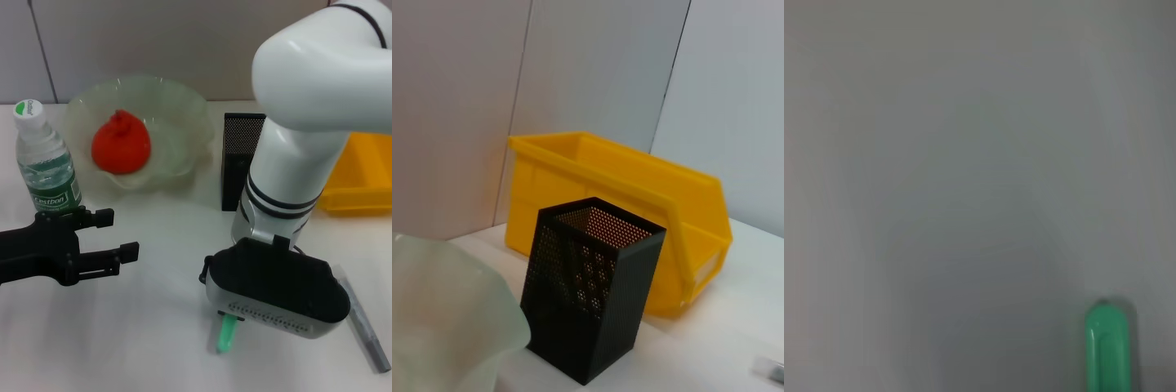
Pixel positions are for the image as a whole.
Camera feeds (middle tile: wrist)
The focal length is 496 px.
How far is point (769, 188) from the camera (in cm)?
84.8
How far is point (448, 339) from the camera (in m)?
0.35
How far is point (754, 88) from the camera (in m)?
0.82
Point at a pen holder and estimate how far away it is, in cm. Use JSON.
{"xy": [591, 299], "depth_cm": 34.3}
